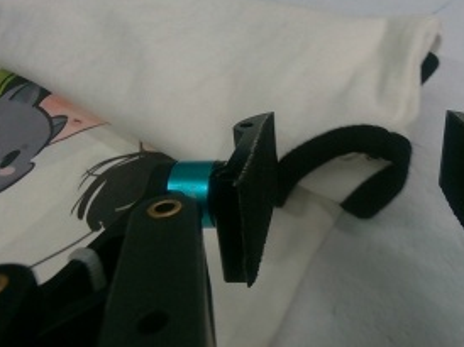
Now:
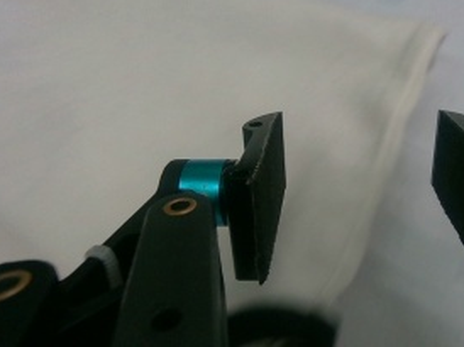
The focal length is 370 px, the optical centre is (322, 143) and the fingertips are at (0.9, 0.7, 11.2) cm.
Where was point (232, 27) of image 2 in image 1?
[229, 39]
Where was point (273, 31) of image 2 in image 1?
[271, 42]
